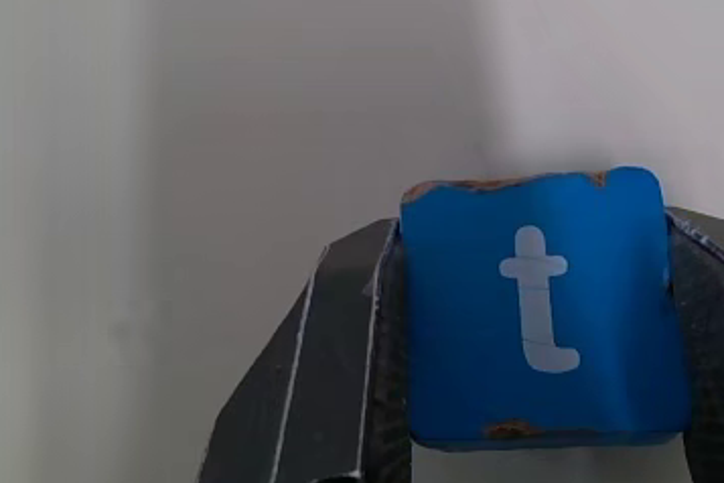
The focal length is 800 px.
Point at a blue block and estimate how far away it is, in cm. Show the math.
Location: (542, 309)
Opposite edges: (539, 176), (551, 444)
Size in pixels = √((551 − 539)² + (444 − 176)²) = 268 px
Physical size ≈ 3.1 cm
Depth = focal length × physical size ÷ size in pixels = 800 × 3.1 ÷ 268 = 9.3 cm
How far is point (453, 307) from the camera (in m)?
0.09
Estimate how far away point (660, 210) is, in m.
0.10
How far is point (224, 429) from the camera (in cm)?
6.5
